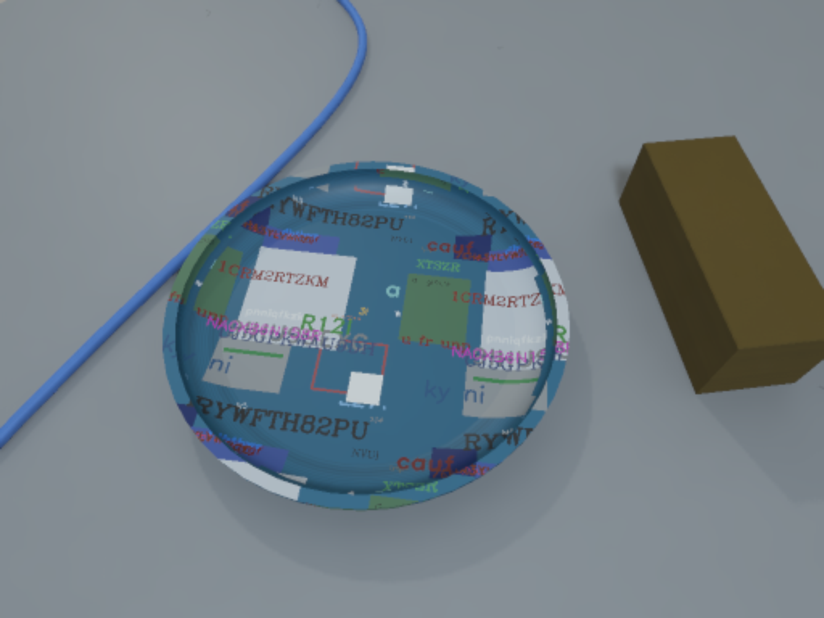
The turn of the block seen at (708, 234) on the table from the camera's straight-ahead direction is 8 deg.
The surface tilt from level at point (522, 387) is 27 deg.
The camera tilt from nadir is 32 deg.
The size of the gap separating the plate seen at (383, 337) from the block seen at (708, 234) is 4.5 centimetres.
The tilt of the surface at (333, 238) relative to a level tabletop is 0 deg.
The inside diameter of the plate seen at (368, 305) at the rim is 15.0 centimetres.
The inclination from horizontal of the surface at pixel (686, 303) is 90 deg.
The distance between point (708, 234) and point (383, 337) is 13.3 centimetres.
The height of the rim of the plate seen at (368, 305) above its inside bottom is 1.3 centimetres.
